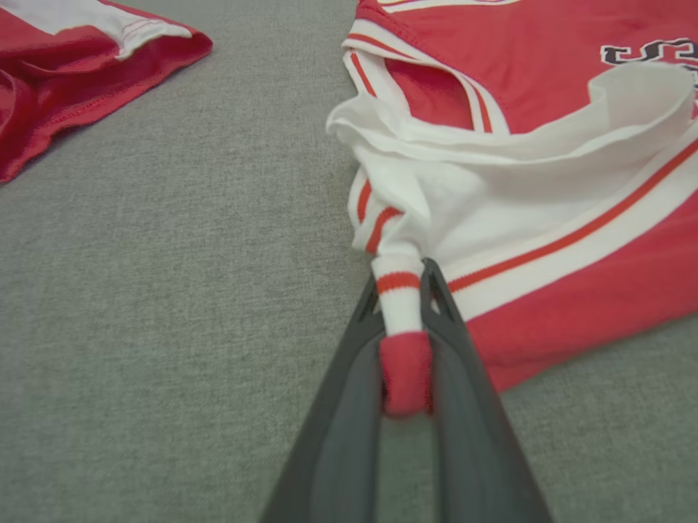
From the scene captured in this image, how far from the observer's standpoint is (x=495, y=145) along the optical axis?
0.408 ft

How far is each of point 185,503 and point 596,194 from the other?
168mm

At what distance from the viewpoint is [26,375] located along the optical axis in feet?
0.422

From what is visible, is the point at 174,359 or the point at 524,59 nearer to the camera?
the point at 174,359

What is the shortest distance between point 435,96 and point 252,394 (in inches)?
6.12

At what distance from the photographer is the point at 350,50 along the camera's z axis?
0.658ft

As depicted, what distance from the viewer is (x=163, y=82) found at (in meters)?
0.212

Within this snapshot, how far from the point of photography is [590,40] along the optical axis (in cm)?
18.9

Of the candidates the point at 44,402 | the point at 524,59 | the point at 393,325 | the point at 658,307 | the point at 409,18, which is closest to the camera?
the point at 393,325

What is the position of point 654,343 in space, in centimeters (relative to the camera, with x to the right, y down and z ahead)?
(9.9, 2.7, 10.3)

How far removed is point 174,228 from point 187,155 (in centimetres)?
4.3

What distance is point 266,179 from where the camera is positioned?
0.516 ft

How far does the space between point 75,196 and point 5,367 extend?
7.5 cm

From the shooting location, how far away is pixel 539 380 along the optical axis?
105 mm

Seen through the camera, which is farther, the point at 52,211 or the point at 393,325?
the point at 52,211

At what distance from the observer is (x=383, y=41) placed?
19.4 cm

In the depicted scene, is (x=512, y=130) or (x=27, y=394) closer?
(x=27, y=394)

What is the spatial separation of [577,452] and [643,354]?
0.126ft

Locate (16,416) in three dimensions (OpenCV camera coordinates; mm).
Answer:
(-106, 50, 123)

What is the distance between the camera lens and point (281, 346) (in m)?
0.121

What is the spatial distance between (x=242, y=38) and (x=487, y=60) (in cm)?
15.9

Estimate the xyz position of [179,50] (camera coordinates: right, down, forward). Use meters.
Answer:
(-0.099, -0.125, 0.216)

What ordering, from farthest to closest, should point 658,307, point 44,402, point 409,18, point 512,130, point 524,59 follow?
point 409,18, point 524,59, point 512,130, point 44,402, point 658,307
